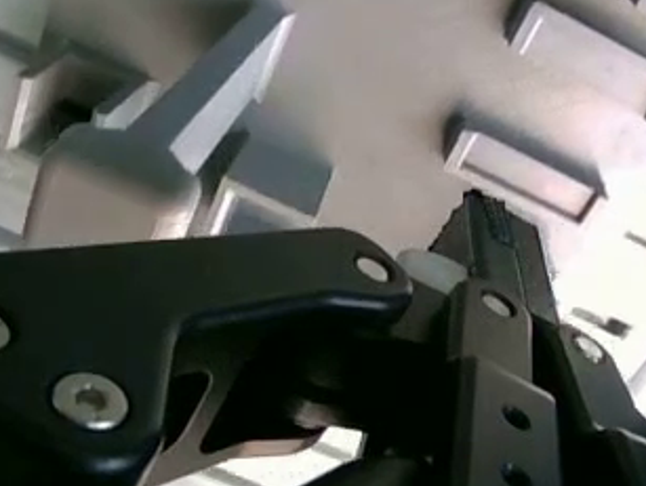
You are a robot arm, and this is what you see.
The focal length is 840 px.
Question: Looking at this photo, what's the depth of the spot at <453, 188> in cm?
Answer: 30 centimetres

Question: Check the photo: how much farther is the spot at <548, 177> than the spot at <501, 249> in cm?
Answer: 14 centimetres

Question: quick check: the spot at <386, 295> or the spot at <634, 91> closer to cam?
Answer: The spot at <386, 295>

